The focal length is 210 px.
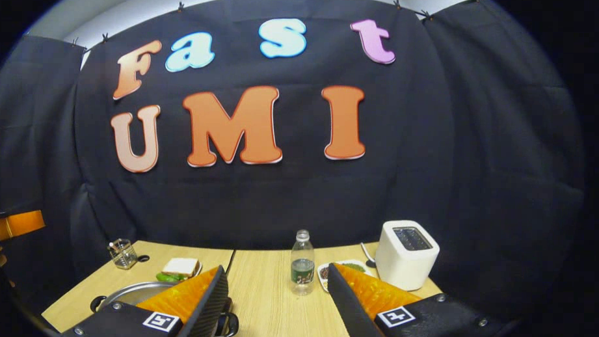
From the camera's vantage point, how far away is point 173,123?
2.155ft

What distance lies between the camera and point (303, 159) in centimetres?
74.0

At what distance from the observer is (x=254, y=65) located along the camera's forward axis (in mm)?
674

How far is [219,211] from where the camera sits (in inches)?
28.51

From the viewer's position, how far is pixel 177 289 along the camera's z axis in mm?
90

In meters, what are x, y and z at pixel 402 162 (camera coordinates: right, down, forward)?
(0.424, -0.029, 0.778)

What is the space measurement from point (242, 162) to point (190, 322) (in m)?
0.68

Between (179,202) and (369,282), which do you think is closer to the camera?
(369,282)

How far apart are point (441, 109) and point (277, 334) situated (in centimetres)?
108.0

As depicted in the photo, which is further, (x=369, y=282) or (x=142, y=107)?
(x=142, y=107)

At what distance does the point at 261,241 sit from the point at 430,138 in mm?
854

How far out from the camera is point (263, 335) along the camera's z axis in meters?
0.31

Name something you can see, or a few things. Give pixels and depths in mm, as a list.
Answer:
- tabletop (284, 335): 317 mm

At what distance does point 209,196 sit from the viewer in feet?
2.33

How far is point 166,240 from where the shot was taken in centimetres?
71.8

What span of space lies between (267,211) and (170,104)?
598 mm

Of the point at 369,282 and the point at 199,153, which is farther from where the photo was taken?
the point at 199,153

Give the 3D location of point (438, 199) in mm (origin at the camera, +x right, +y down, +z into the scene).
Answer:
(651, 149, 799)
